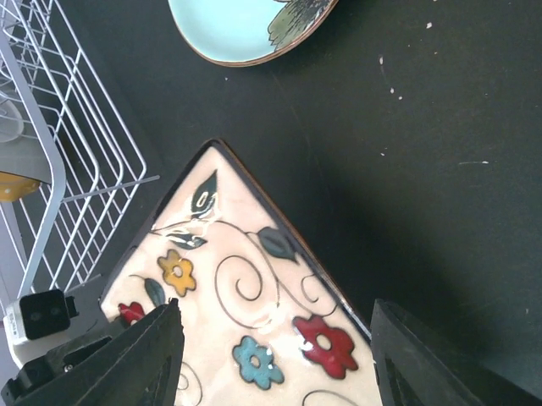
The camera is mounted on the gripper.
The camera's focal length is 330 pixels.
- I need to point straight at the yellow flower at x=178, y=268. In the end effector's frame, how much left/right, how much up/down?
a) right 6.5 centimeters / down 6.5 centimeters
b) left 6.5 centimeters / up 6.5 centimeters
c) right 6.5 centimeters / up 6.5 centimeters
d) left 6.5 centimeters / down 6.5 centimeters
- d
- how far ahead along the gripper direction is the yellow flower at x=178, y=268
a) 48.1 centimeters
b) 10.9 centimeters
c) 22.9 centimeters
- b
